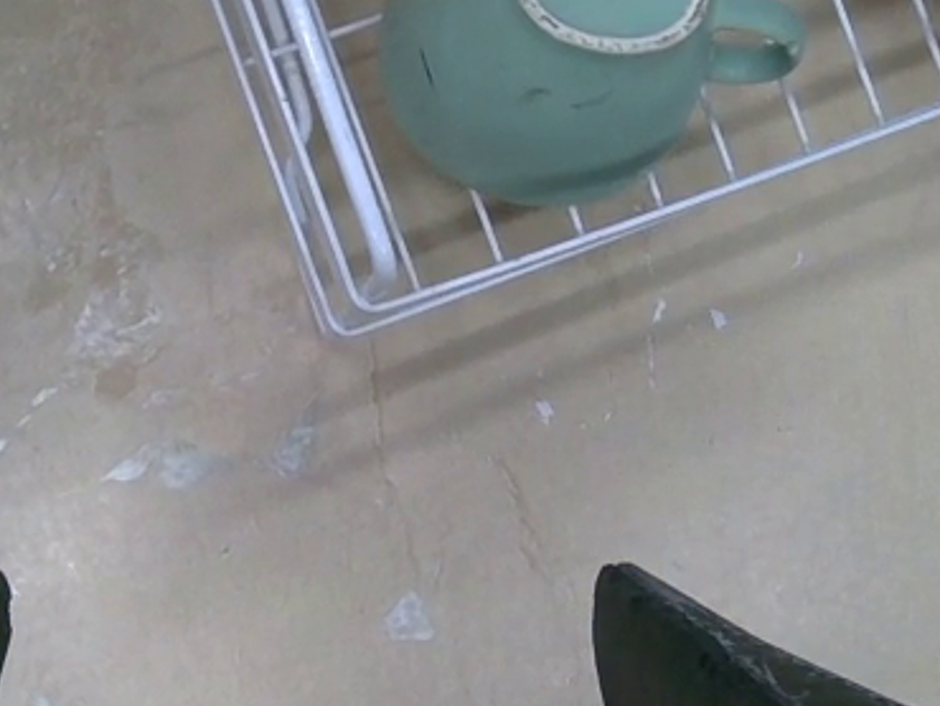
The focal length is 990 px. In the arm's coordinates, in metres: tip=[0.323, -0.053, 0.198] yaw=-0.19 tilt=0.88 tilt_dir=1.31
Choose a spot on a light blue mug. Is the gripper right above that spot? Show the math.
Light blue mug: at (552, 46)
Spot straight below the gripper: (275, 520)
Offset right in the picture: about 0.064 m
Offset up in the picture: about 0.118 m
Picture right, in the arm's axes = (cos(yaw), sin(yaw)) = (cos(-0.19), sin(-0.19)) = (0.982, -0.189)
Picture up, in the arm's axes = (-sin(yaw), cos(yaw)) = (0.189, 0.982)
Move = offset right * picture right + offset up * picture up = 0.064 * (0.982, -0.189) + 0.118 * (0.189, 0.982) = (0.085, 0.104) m
New position = tip + move = (0.323, -0.053) + (0.085, 0.104) = (0.408, 0.051) m
Length of the move = sqrt(0.085^2 + 0.104^2) = 0.134 m
Lined up (within 0.02 m)? 0.134 >= 0.02, so no
